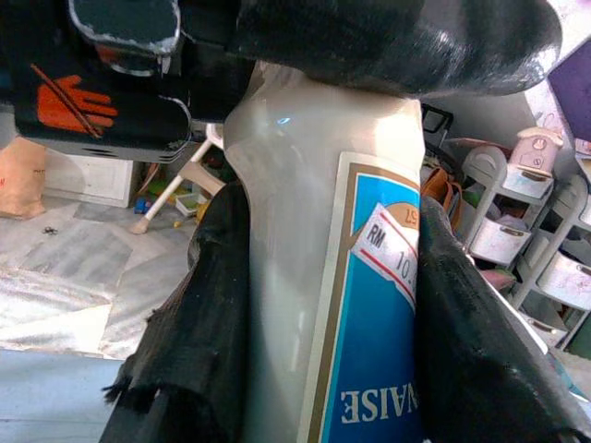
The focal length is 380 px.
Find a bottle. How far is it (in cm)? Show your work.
Pixel: (325, 157)
Edge pixels: (250, 252), (416, 252)
Apparent size = 416 − 250 = 166 px
Physical size ≈ 3.1 cm
Depth = focal length × physical size / apparent size = 380 × 3.1 / 166 = 7.1 cm
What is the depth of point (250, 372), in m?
0.064
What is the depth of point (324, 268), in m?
0.064
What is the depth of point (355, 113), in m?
0.070
